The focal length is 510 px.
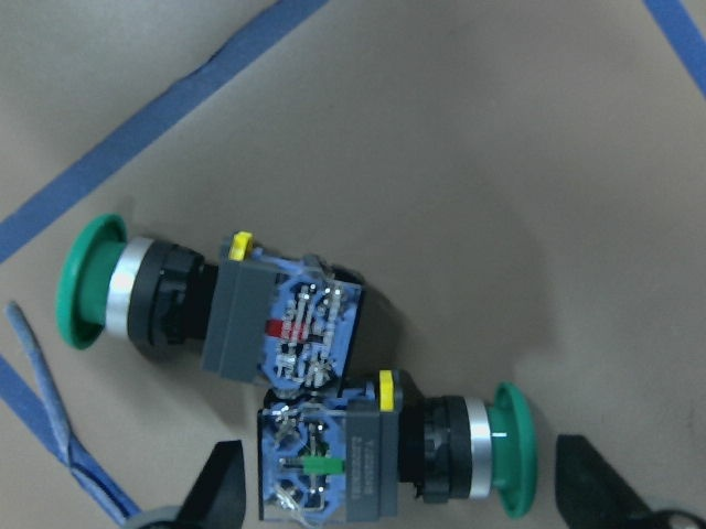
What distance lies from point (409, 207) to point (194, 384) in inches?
3.57

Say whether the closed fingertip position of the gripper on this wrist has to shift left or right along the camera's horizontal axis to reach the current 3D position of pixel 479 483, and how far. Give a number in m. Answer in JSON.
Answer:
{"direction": "right", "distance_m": 0.022}

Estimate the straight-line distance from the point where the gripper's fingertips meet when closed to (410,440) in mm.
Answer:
16

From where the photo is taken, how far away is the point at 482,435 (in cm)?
14.4

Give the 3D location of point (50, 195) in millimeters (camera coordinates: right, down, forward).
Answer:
(-96, -22, 160)

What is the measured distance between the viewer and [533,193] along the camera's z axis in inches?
6.48

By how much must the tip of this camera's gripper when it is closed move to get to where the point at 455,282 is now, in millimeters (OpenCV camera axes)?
(20, -52, 7)

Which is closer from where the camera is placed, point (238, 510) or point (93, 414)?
point (238, 510)

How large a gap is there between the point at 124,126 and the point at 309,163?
58 mm

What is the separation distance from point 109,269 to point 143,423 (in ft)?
0.20

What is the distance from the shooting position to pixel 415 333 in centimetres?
16.9

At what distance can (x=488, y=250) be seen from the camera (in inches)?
6.55

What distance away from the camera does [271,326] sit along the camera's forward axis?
13.6 centimetres

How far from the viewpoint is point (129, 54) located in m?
0.16

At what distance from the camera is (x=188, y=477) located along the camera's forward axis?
172mm

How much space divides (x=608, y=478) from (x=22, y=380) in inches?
6.85

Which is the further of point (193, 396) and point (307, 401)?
point (193, 396)

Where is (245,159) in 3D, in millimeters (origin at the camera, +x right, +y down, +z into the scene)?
(-35, -34, 160)

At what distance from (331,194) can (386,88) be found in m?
0.04

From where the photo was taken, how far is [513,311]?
6.66 inches

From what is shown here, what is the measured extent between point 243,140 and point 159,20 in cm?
4.3

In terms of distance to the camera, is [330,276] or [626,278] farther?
[626,278]

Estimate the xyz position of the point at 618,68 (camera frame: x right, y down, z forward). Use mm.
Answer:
(83, -62, 161)

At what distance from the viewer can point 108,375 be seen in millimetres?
167

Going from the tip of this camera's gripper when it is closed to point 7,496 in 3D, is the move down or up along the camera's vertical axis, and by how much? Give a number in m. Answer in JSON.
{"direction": "down", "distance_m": 0.020}
